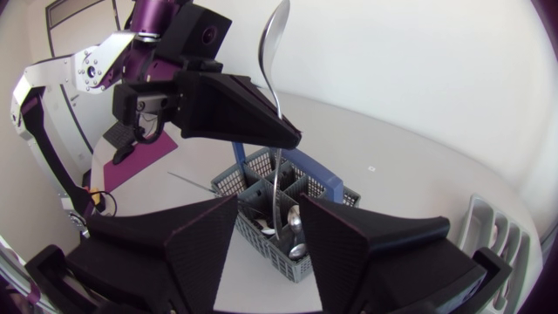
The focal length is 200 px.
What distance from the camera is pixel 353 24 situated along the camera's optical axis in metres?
0.549

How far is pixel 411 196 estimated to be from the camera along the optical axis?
37.8cm

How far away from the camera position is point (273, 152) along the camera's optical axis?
41.7 cm

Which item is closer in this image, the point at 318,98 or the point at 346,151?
the point at 346,151

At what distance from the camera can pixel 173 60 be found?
0.139 meters

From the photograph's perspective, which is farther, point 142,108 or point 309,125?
point 309,125

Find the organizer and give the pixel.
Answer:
[492, 231]

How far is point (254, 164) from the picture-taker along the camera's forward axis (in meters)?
0.407

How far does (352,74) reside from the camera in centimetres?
66.2

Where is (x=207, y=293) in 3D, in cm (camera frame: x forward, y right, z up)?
(7.3, -3.1, -7.1)

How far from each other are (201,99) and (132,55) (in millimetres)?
124

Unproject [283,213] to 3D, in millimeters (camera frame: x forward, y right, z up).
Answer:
(335, 22, -116)

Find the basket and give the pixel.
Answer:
[252, 166]

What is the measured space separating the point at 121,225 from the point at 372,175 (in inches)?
20.28

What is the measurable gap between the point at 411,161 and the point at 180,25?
60.2cm

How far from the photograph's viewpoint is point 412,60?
467mm

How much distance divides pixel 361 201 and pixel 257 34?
88.8 centimetres

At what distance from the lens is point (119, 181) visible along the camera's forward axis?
559 mm

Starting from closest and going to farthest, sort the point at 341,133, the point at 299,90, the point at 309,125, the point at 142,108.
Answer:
1. the point at 142,108
2. the point at 341,133
3. the point at 309,125
4. the point at 299,90
